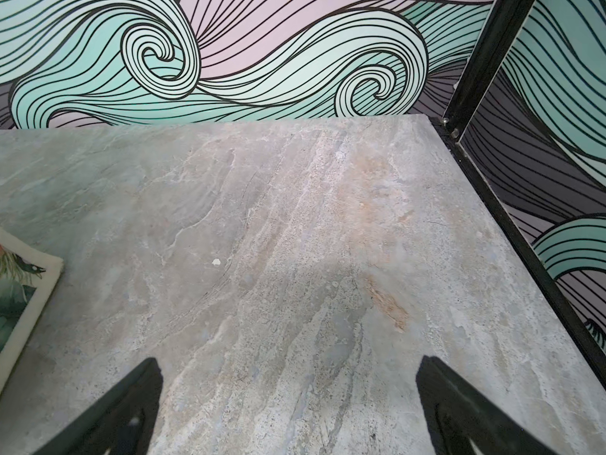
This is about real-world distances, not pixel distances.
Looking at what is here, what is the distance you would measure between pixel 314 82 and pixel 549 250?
0.371m

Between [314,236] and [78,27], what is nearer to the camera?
[314,236]

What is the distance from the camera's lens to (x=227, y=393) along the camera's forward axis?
0.656 ft

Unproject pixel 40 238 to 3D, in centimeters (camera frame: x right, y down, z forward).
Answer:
(-28.8, 1.1, 26.5)

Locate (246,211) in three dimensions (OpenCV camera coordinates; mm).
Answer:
(-68, -19, 309)

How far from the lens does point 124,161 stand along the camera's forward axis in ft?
1.140

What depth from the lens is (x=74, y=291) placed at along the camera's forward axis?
235 mm

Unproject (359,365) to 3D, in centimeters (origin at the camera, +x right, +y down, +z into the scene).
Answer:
(4.6, 10.6, 22.0)

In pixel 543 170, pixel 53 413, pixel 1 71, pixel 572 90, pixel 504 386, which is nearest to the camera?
pixel 53 413

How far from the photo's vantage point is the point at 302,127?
42.0cm

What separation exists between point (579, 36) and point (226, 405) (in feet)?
1.503

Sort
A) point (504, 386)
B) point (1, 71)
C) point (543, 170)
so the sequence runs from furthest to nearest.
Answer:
point (1, 71), point (543, 170), point (504, 386)

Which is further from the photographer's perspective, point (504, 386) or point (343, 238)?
point (343, 238)

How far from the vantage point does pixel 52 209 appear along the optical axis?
289 millimetres

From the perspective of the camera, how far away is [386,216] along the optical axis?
320 millimetres

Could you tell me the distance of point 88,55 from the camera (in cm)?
36.3

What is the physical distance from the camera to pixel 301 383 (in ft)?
0.685

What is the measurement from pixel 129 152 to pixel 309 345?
35.1cm

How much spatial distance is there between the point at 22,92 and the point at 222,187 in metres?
0.384

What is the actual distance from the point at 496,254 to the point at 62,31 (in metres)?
0.621

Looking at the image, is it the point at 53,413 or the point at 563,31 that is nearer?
the point at 53,413

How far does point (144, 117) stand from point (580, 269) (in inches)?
24.08

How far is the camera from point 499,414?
0.073 metres
